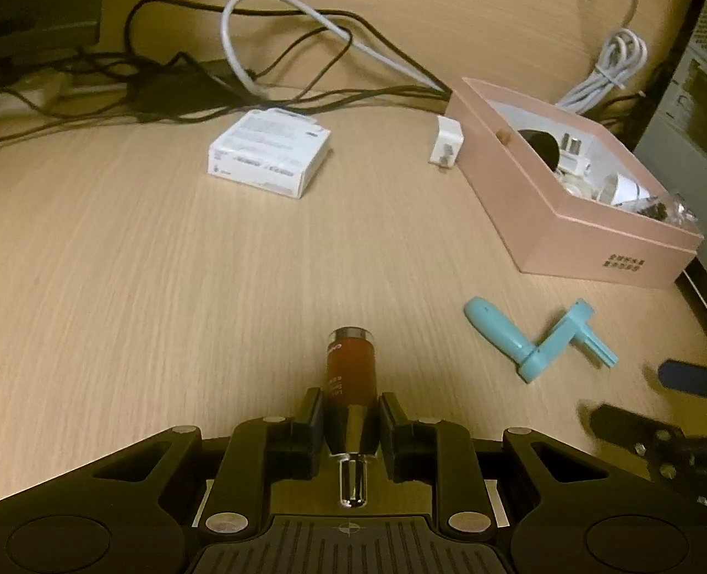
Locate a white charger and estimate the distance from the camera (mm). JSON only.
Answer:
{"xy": [446, 147], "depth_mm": 312}

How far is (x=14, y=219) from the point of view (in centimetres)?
20.1

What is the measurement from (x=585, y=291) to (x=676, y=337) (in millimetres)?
109

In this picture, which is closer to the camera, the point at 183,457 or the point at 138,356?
the point at 183,457

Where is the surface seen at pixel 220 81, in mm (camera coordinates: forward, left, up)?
(311, 112, 176)

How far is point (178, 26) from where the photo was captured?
0.326 metres

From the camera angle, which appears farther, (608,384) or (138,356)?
(608,384)

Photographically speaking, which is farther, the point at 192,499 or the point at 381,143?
the point at 381,143

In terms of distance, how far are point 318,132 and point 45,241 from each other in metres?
0.198

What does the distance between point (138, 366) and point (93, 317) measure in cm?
4.0

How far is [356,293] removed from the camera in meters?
0.218

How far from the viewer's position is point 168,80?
302 mm

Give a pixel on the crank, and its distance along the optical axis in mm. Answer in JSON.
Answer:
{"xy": [551, 346], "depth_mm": 200}

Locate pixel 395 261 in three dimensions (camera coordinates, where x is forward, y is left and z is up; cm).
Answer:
(24.2, -2.4, 1.5)

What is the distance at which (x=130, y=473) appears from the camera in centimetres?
7.2

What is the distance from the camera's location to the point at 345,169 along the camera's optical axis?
30.0cm

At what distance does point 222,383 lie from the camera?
16.8 cm

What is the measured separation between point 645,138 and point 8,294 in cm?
57.1

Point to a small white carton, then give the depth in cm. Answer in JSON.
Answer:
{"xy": [270, 153], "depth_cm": 25.5}

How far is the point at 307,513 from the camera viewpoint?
135 millimetres
